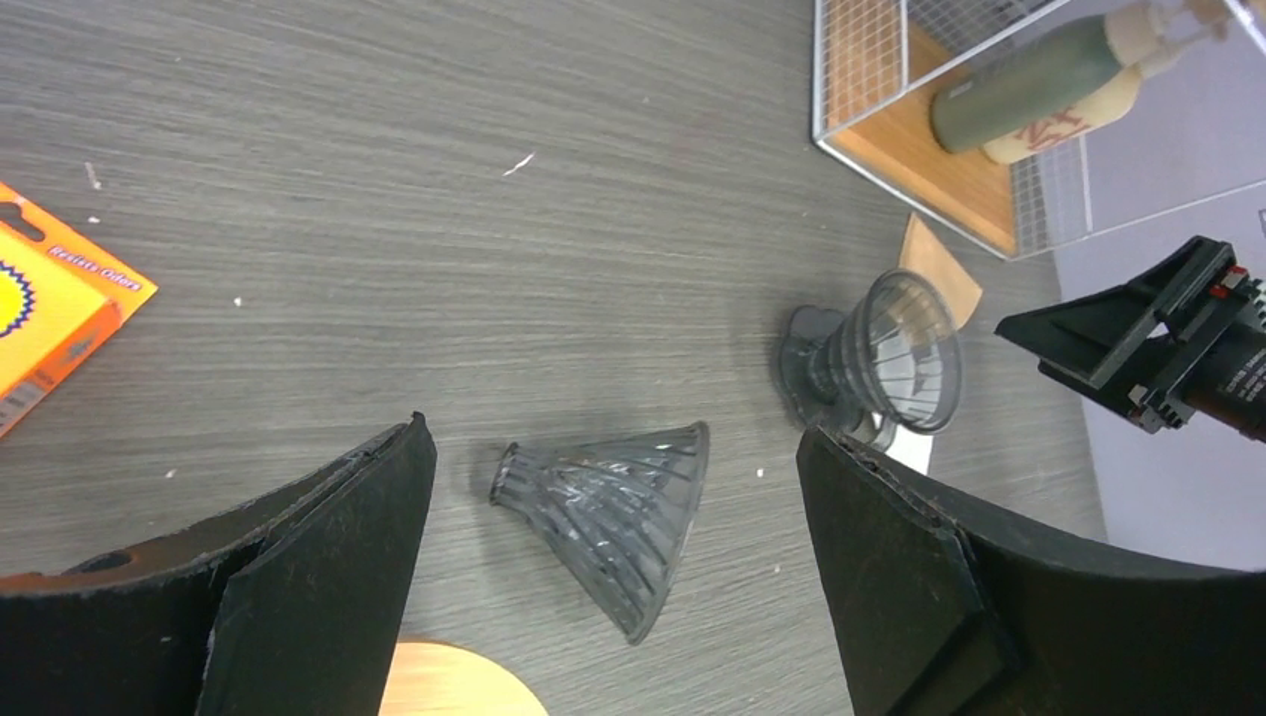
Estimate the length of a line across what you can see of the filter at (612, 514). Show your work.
Physical span ≈ 9.1 cm
Edge pixels: (495, 475), (685, 539)
Span in pixels = √((685 − 495)² + (539 − 475)²) = 200 px
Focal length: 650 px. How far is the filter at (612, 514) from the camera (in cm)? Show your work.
Depth = focal length × physical span / span in pixels = 650 × 9.1 / 200 = 29.6 cm
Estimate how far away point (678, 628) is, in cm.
36.2
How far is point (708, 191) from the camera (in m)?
0.438
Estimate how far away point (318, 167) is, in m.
0.296
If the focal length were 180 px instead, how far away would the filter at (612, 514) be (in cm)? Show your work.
Depth = focal length × physical span / span in pixels = 180 × 9.1 / 200 = 8.2 cm
